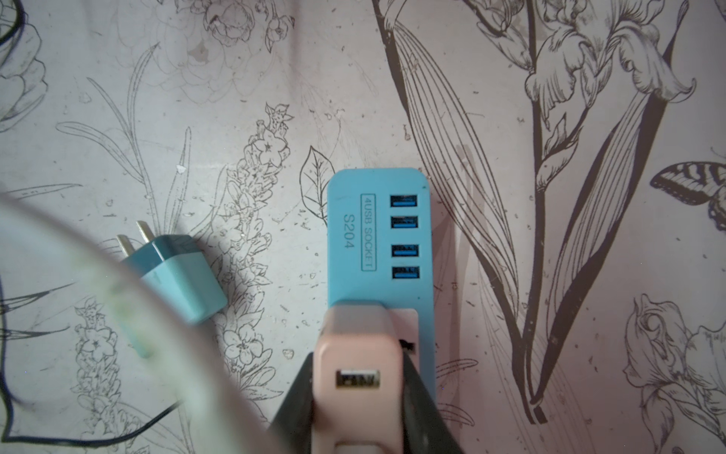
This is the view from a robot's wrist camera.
(1) From this vantage point, how far off is the surface at <624, 373> (centimetres)? Round it. Write numbers in words.
Solution: fourteen centimetres
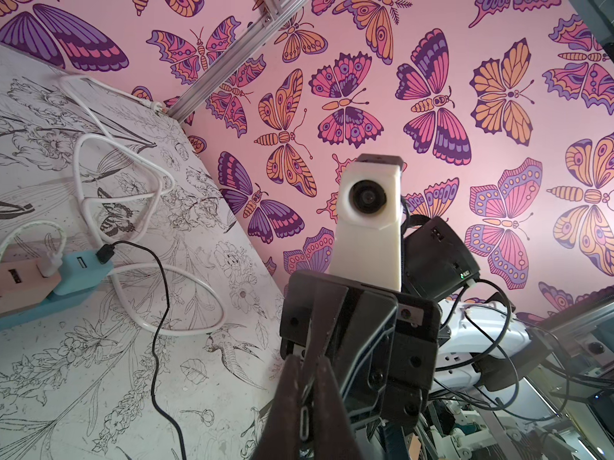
(2) From this vantage point, how far off is the surface at <9, 304> (centimetres)? Round it. Write numbers in words.
Solution: twenty-one centimetres
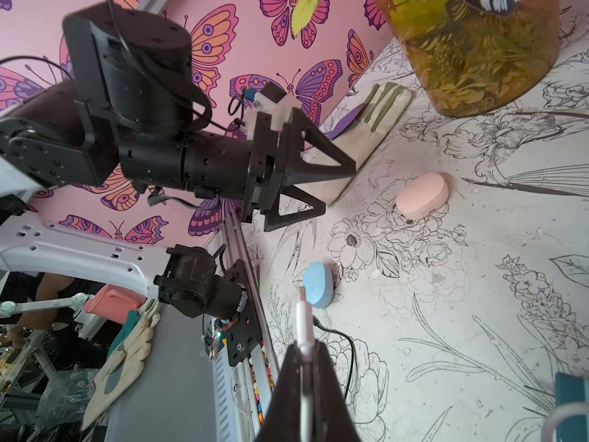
(3) From this vantage point, how far off is the surface at <550, 380> (centimetres)? Round it. Write numbers in words.
Solution: seventeen centimetres
